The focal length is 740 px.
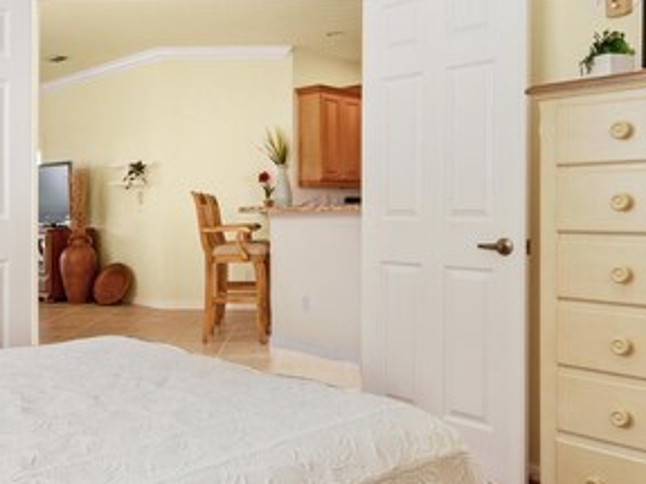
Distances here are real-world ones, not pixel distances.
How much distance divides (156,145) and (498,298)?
5.34m

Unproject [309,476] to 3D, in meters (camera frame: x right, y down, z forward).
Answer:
(-0.02, 0.37, 1.16)

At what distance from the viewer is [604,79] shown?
2160 millimetres

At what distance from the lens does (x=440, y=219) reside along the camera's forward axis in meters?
2.99

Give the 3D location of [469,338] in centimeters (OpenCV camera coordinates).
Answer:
(57, 38, 291)

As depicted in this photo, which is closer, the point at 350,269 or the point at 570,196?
the point at 570,196

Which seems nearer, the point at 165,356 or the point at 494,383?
the point at 165,356

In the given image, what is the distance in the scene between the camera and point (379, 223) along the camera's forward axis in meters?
3.21

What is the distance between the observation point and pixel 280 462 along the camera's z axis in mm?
1162

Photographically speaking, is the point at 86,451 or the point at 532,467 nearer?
the point at 86,451

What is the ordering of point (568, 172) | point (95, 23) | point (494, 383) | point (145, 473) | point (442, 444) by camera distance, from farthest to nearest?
point (95, 23) > point (494, 383) > point (568, 172) > point (442, 444) > point (145, 473)

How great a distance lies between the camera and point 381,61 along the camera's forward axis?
317cm

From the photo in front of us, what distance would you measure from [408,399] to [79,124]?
6.37 metres

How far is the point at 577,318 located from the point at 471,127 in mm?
940

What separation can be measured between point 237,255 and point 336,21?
2.14m

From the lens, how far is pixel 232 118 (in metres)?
7.34

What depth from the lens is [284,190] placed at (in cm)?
625

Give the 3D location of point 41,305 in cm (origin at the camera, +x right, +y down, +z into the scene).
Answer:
(-308, 69, 789)

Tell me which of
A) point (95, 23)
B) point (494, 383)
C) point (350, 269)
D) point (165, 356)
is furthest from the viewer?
point (95, 23)

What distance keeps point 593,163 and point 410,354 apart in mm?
1224

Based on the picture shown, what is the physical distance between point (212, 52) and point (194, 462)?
21.7 ft

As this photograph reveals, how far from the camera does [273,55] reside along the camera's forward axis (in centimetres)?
729

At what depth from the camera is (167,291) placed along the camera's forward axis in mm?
7554
